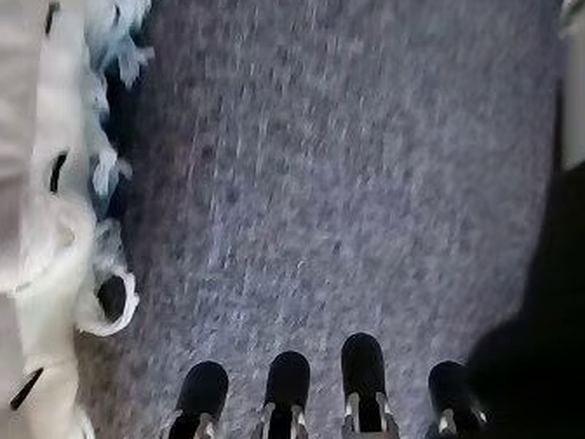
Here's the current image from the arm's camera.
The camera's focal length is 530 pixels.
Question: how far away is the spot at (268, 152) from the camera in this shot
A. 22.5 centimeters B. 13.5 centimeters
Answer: A

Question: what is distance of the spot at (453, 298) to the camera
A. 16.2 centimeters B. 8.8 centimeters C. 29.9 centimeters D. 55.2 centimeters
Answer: C

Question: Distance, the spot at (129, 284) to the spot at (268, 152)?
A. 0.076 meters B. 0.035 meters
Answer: A

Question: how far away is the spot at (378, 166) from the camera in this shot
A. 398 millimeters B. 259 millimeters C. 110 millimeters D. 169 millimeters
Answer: B

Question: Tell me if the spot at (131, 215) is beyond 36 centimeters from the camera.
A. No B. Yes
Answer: A

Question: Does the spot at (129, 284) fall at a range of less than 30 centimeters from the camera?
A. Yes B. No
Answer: A

